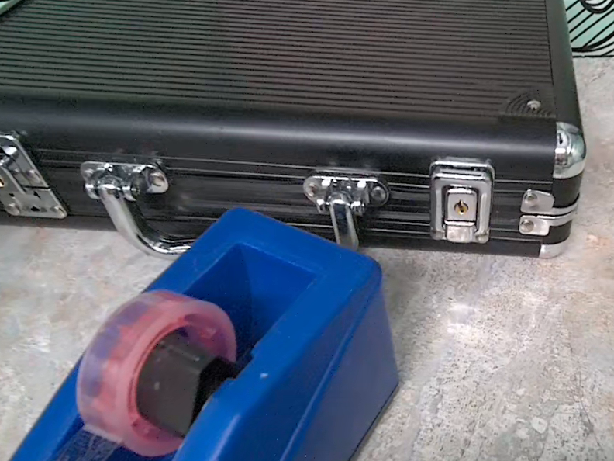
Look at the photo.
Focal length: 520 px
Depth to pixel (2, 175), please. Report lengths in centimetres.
The depth is 28.0 cm.
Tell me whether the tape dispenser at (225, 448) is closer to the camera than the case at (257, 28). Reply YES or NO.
YES.
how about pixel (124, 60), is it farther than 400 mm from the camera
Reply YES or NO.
NO.
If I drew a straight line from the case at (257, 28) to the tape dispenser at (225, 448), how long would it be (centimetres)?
I get 22.5 cm.
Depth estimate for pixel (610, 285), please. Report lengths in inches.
About 9.0 in.
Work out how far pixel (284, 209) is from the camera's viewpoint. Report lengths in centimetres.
25.7 cm from the camera.
